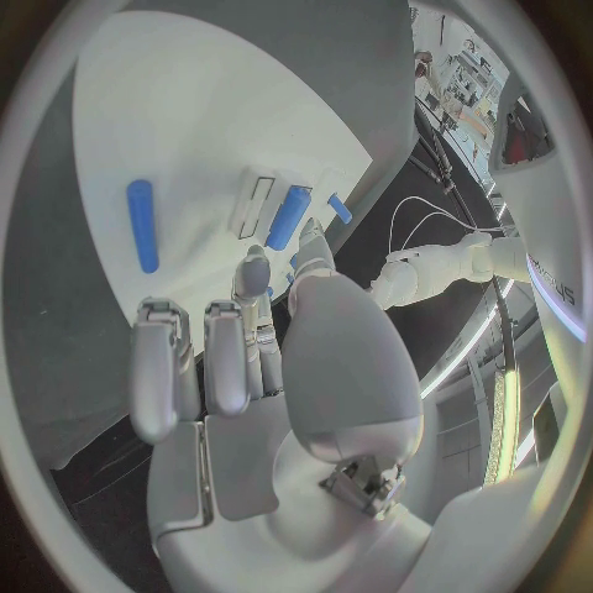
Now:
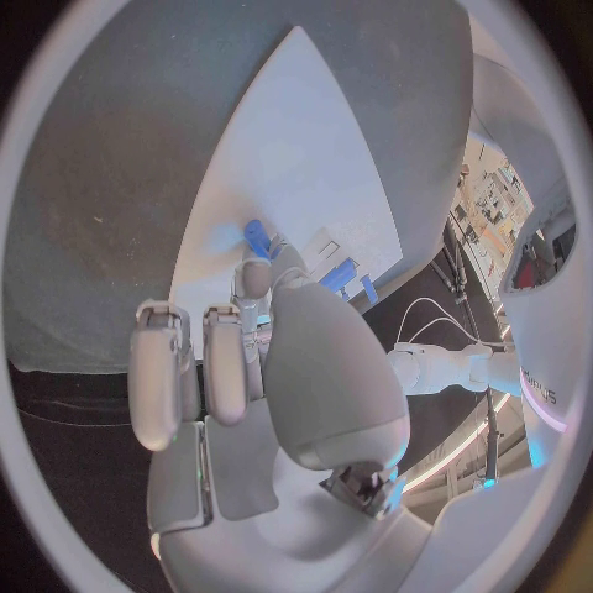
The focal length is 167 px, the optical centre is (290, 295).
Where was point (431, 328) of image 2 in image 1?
[423, 226]
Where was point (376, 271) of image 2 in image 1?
[343, 187]
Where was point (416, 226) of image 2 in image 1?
[377, 121]
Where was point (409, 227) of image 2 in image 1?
[368, 125]
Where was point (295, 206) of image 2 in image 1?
[196, 166]
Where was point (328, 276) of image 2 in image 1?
[277, 217]
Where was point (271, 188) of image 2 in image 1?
[154, 168]
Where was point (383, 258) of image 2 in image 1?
[348, 170]
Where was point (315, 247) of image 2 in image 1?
[246, 194]
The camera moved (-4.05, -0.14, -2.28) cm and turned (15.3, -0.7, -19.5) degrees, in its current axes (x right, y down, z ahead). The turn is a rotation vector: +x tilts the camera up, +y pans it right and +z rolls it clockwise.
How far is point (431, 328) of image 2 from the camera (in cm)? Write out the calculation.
Same point in image 1: (423, 226)
Lens distortion: too large to triangulate
Depth ~ 60.1 cm
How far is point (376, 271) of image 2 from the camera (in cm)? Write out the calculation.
Same point in image 1: (343, 187)
Lens distortion: too large to triangulate
Depth ~ 31.7 cm
